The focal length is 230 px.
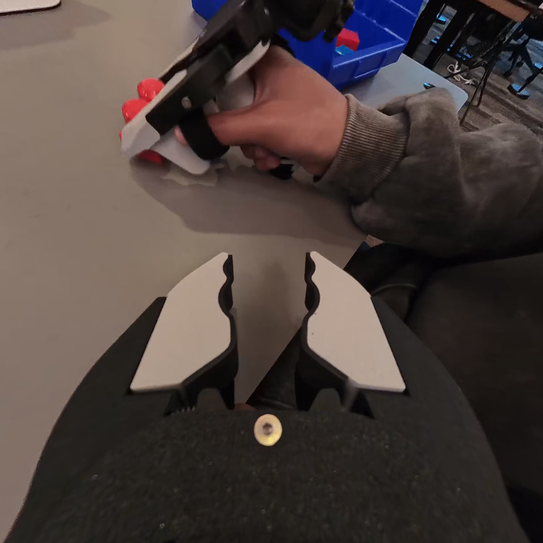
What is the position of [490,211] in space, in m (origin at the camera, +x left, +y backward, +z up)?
(-0.187, -0.194, 0.051)

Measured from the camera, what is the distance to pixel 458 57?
257.7 cm

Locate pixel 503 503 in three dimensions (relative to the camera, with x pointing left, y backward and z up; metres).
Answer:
(-0.043, -0.042, -0.043)

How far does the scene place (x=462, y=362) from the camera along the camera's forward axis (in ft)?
0.53

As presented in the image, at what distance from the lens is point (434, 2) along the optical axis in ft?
3.66

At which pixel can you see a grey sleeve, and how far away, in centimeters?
[426, 164], 17.4 centimeters

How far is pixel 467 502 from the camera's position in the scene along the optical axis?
0.130ft

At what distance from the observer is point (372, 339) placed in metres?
0.07

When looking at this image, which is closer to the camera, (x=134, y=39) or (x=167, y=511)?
(x=167, y=511)

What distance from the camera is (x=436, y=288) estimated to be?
21.9cm

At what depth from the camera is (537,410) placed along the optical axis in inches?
4.85

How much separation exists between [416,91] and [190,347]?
0.56m

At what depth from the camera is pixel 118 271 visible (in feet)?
0.56

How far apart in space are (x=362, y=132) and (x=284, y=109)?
0.06 m

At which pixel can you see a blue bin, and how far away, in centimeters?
[372, 61], 32.4 centimeters

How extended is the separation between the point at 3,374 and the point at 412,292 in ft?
1.07

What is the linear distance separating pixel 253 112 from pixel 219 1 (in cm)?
31.7

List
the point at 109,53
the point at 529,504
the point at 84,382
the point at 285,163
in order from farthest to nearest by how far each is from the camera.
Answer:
the point at 109,53 > the point at 285,163 > the point at 529,504 > the point at 84,382

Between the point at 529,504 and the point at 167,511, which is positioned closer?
the point at 167,511

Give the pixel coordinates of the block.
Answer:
[144, 97]
